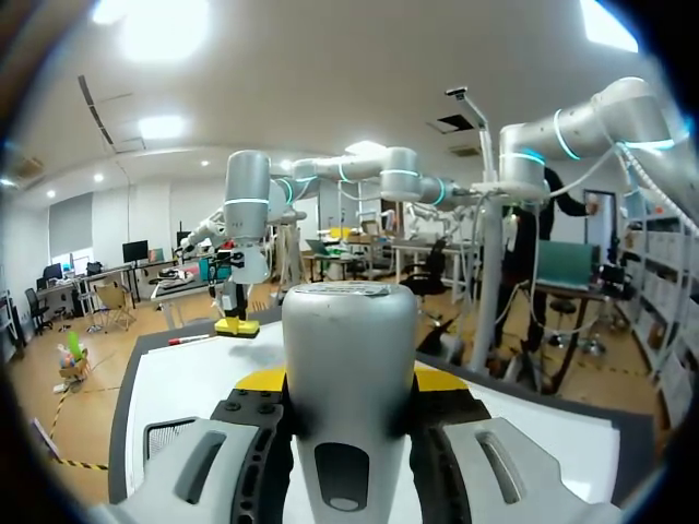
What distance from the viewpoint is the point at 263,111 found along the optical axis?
7.482 feet

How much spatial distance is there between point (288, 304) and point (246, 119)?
3402 millimetres

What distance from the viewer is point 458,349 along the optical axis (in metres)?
1.197

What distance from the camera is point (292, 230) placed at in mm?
2341

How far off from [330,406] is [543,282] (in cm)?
143.7

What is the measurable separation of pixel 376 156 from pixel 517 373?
1.183 m

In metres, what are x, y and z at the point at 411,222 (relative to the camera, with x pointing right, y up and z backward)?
(0.930, 0.803, -3.719)

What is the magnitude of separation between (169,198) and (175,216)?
0.430 m

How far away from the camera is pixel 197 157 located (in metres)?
2.986

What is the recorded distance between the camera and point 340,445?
0.218 ft

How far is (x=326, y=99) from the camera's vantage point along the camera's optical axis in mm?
2218

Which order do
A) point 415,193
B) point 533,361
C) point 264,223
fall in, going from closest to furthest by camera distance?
point 264,223, point 415,193, point 533,361

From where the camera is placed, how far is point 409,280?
2.333 metres

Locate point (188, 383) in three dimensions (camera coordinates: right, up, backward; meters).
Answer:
(-0.346, -0.235, -0.344)

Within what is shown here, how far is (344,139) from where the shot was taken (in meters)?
3.545

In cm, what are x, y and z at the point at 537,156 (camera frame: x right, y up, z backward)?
(43.1, 26.9, -36.8)

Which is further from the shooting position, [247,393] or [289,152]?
[289,152]

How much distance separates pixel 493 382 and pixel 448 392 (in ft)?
1.259

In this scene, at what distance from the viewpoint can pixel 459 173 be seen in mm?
4491

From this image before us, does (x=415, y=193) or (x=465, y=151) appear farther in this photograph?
(x=465, y=151)

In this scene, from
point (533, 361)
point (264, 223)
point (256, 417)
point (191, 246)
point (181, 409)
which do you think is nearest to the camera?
point (256, 417)

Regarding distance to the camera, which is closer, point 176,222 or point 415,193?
point 415,193

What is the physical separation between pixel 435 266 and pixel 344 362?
2.499 m
